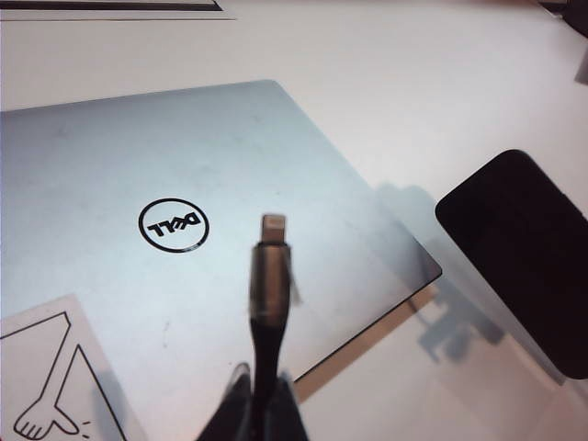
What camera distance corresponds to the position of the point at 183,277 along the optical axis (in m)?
0.23

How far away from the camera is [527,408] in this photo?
28.6 cm

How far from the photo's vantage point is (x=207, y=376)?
20.4cm

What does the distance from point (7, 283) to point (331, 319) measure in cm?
16.7

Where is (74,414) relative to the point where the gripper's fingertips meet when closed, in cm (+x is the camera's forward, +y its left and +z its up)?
(7.9, 8.5, -4.2)

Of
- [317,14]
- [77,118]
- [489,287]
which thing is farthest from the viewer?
[317,14]

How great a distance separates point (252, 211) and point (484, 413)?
200 millimetres

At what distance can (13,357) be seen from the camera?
17.8cm

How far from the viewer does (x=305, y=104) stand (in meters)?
0.42

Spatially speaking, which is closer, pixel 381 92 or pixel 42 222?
pixel 42 222

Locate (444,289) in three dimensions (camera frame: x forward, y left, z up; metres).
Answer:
(0.327, -0.111, -0.053)

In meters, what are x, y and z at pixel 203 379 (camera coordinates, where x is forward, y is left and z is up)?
(0.202, 0.047, -0.076)

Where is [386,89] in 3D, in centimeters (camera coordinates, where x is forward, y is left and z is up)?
(49.6, -10.0, 15.7)

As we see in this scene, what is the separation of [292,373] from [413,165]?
267 millimetres

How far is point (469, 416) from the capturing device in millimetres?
266

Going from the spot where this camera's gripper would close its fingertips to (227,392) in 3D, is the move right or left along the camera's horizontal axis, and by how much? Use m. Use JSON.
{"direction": "left", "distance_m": 0.027}

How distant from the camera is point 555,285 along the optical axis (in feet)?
0.93

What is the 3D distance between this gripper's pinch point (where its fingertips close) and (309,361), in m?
0.14

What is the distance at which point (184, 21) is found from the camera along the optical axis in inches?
16.83

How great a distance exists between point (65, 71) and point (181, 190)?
15.3 centimetres

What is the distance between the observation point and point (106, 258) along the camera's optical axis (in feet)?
0.72

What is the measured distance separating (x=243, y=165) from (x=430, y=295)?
17.1cm

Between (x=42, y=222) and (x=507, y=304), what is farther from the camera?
(x=507, y=304)

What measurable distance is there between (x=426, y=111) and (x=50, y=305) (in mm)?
438

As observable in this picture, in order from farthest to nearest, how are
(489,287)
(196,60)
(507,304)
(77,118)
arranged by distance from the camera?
(196,60)
(489,287)
(507,304)
(77,118)

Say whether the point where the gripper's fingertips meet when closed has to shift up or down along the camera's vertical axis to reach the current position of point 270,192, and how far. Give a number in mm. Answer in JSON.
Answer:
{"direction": "up", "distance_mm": 59}

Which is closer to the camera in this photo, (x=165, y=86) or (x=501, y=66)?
(x=165, y=86)
